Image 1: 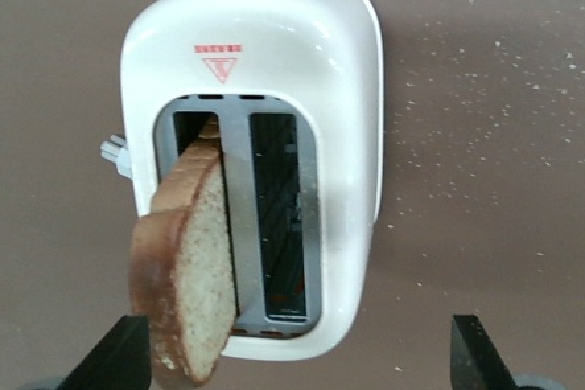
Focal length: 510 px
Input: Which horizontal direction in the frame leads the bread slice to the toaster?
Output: right
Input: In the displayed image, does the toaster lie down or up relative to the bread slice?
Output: up
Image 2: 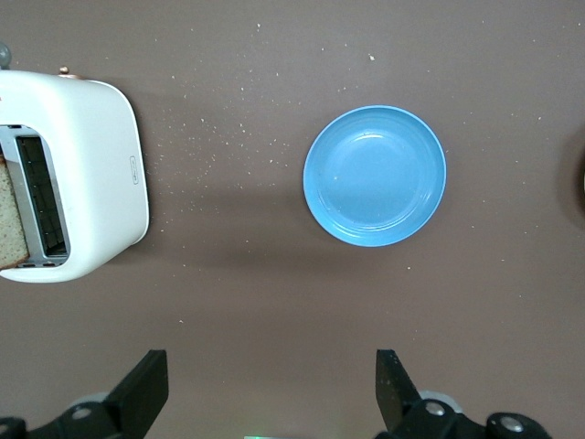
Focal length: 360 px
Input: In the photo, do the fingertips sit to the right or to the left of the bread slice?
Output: right
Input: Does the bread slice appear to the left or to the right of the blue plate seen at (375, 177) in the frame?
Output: left
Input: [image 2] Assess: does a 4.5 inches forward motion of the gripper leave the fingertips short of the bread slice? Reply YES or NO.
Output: YES
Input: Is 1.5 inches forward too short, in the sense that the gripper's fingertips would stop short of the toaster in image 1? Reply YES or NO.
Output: YES
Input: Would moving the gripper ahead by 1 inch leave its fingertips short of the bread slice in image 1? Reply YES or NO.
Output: YES
